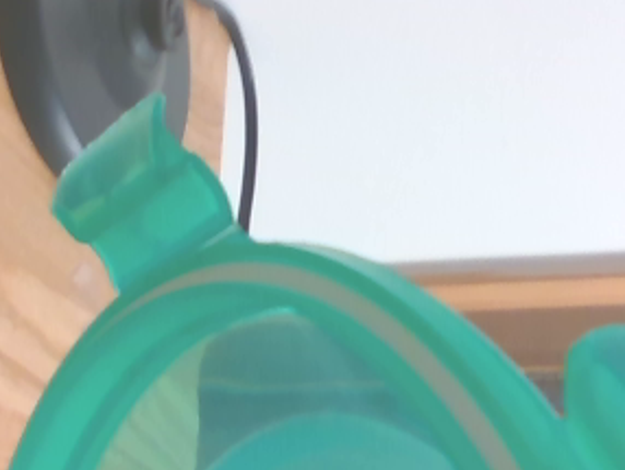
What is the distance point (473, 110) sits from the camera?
2.676ft

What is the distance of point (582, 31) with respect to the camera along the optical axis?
73.4cm

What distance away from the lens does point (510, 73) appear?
776mm

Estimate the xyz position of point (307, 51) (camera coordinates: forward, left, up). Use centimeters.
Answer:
(76.6, 0.3, 10.6)

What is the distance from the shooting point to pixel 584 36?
2.420 ft

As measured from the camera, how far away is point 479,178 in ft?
2.934

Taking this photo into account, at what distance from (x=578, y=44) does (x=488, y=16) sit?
0.058 meters

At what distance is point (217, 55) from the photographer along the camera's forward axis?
0.730m

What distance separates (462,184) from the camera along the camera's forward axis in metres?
0.905

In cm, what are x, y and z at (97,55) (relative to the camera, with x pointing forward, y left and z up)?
(53.1, 8.6, 7.2)

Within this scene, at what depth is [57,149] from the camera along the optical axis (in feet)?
1.672

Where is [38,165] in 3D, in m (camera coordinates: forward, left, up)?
(0.516, 0.107, 0.027)

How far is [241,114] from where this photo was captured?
781mm
